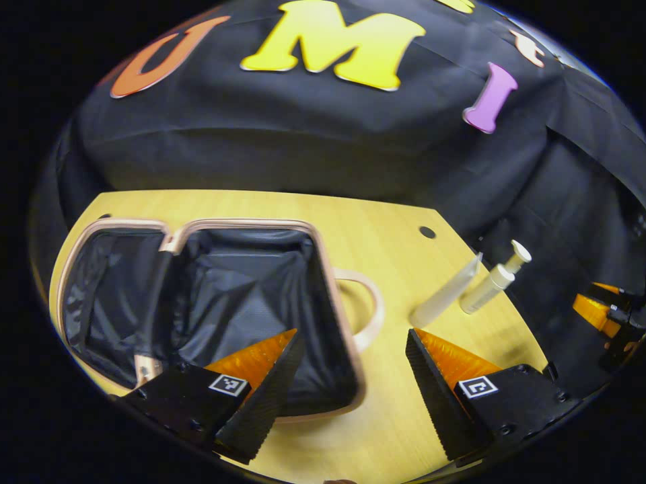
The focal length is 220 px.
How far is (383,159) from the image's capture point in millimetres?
412

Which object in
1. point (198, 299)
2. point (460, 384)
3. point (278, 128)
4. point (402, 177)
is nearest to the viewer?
point (460, 384)

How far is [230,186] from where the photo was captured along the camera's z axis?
404 millimetres

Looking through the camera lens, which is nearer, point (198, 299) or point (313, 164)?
point (198, 299)

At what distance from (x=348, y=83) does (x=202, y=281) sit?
430 mm

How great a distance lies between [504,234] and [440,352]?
2.738ft

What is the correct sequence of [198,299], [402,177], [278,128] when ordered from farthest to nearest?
1. [402,177]
2. [278,128]
3. [198,299]

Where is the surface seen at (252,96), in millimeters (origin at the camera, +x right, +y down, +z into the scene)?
(-139, -281, 271)

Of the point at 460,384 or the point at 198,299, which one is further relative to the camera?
the point at 198,299

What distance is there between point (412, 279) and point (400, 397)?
0.24 meters

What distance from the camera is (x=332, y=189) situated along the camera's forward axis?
456 millimetres

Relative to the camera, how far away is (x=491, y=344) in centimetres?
27.6

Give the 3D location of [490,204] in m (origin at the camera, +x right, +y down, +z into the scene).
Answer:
(0.577, -0.158, 0.568)

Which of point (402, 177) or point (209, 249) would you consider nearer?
point (209, 249)

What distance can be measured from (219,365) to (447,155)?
0.59m

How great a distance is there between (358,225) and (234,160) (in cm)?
29.0

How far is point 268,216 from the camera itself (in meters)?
0.39

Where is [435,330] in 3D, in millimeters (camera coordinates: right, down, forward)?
(179, 168, 287)

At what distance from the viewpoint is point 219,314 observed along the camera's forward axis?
0.23 meters

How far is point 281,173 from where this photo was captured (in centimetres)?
40.4

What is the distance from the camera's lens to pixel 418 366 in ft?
0.30

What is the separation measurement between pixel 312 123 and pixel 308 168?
0.10m

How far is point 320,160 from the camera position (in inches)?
15.44
